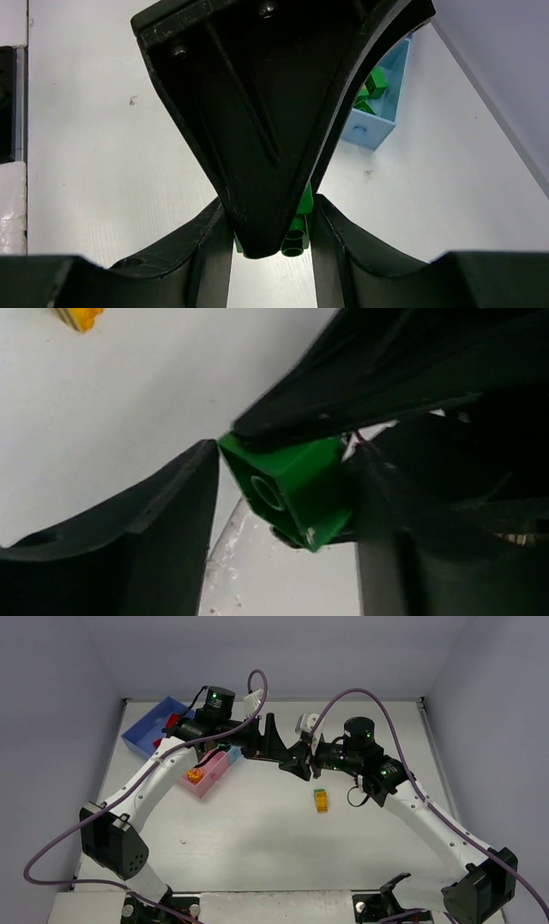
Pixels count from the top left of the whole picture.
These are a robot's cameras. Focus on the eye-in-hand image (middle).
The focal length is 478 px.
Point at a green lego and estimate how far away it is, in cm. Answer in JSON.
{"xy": [301, 486], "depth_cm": 12.7}
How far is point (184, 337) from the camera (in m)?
0.455
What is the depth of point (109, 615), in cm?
7.3
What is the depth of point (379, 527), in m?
0.106
